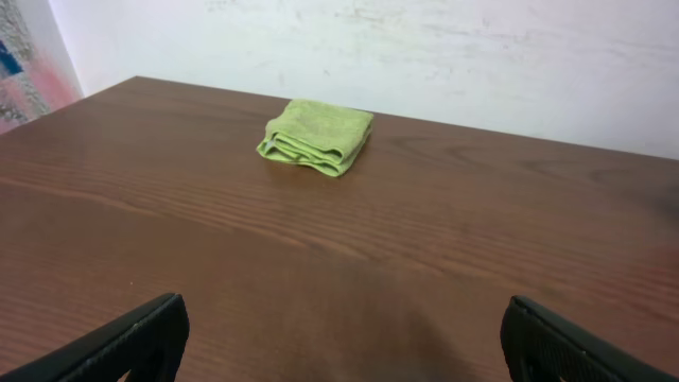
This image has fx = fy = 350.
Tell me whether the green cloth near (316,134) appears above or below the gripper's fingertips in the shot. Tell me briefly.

In the shot, the green cloth near (316,134) is above the gripper's fingertips.

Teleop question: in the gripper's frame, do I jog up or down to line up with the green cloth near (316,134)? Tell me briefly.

Go down.

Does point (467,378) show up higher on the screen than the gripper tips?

No.

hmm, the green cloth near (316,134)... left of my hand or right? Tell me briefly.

The green cloth near (316,134) lies to the gripper's left.

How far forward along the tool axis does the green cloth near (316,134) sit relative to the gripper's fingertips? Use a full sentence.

In the gripper's forward direction, the gap from the tips to the green cloth near (316,134) measures 37.8 cm.

